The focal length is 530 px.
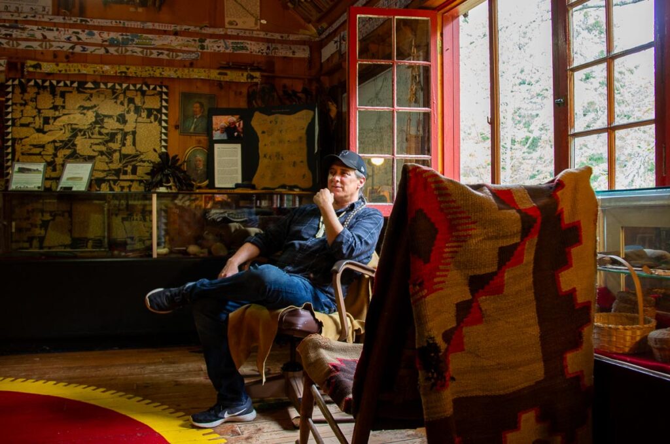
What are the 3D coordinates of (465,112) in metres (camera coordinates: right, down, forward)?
(1.30, -1.09, 5.25)

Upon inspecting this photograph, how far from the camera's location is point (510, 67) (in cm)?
454

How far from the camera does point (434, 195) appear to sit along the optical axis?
1031mm

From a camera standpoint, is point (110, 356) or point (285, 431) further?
point (110, 356)

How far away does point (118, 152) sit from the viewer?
4914 mm

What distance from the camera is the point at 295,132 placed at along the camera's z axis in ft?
15.5

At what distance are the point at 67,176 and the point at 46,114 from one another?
92 cm

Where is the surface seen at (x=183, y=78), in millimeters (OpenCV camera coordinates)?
(-1450, -1371, 5035)

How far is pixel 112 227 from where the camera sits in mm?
3561

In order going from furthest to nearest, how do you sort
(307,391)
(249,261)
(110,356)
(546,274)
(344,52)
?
(344,52) → (110,356) → (249,261) → (307,391) → (546,274)

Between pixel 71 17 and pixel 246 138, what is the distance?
196 centimetres

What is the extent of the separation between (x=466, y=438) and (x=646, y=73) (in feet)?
6.22

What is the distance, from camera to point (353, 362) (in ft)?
4.95

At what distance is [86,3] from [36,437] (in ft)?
13.7

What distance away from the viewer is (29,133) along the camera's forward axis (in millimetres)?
4773

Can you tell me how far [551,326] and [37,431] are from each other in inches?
83.9

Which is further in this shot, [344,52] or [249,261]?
[344,52]

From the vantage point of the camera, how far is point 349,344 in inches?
66.9

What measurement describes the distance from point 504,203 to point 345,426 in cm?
159

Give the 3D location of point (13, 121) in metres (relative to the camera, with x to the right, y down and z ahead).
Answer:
(-2.90, -0.90, 4.75)

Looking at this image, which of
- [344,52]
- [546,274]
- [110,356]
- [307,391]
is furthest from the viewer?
[344,52]

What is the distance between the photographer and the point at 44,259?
3.49m

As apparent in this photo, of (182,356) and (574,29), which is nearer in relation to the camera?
(574,29)
